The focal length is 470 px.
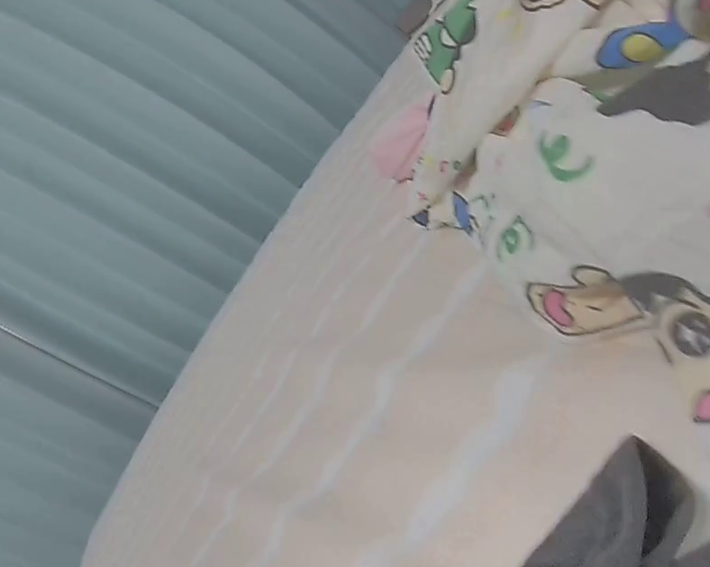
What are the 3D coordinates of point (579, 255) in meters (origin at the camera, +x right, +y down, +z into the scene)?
(0.060, -0.010, 0.122)

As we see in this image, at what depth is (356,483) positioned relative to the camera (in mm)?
195

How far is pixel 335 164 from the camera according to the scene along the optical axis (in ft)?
2.71

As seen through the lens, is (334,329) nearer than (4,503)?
Yes

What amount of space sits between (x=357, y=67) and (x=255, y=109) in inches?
12.52

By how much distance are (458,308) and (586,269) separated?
96 mm

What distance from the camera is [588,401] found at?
12.6 cm

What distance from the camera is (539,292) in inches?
5.80

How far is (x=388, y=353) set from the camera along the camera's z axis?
246mm

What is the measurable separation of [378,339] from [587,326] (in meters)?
0.14

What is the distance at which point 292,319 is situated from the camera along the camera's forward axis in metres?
0.45

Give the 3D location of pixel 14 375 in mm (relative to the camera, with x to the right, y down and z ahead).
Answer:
(-1041, 214, 1225)

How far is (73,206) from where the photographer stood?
3.981 ft

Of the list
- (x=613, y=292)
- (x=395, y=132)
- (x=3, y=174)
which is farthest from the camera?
(x=3, y=174)

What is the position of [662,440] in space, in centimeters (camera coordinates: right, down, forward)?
(7.9, 3.5, 10.1)

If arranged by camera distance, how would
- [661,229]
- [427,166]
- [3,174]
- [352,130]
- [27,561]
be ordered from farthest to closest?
1. [27,561]
2. [3,174]
3. [352,130]
4. [427,166]
5. [661,229]

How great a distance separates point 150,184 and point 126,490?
0.81 metres

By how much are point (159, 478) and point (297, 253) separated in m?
0.38

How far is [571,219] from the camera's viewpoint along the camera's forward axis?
0.12 m

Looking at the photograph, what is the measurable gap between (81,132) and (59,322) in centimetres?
53.4

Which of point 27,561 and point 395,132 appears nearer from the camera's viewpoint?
point 395,132

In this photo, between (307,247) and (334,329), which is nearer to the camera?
(334,329)

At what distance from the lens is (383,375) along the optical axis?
0.773ft
